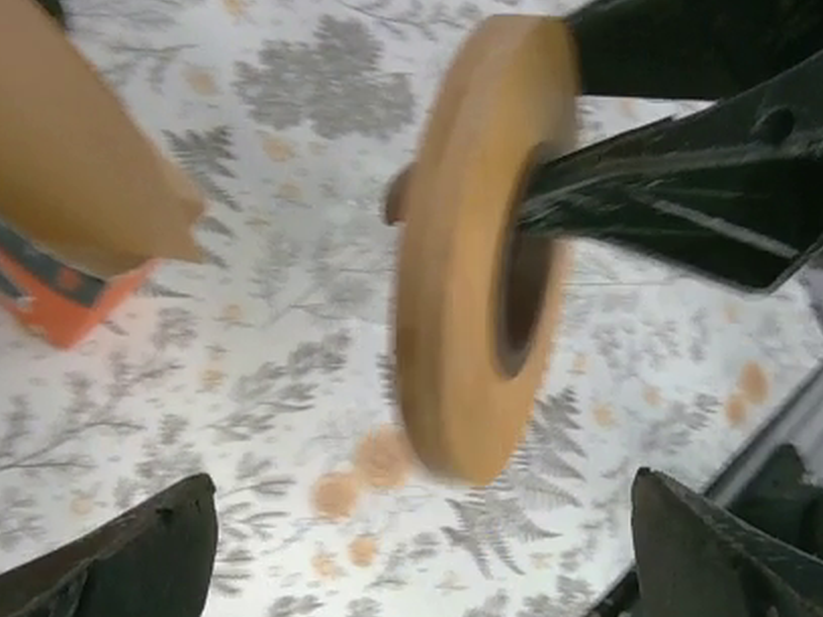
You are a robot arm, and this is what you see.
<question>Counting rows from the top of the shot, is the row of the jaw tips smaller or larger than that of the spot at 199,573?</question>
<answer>The row number is smaller for the jaw tips.</answer>
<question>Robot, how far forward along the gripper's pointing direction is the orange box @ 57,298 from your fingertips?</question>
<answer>The gripper's remaining advance to be level with the orange box @ 57,298 is 17 centimeters.</answer>
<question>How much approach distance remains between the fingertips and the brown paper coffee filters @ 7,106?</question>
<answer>Moving straight along its axis, the tool tip reaches the level of the brown paper coffee filters @ 7,106 after 19 centimeters.</answer>
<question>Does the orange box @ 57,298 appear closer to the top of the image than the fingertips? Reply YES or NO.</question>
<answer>YES.</answer>
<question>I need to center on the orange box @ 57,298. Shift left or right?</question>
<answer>The side of the gripper that the orange box @ 57,298 is on is the left.</answer>
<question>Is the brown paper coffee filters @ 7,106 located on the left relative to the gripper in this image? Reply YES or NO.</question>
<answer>YES</answer>
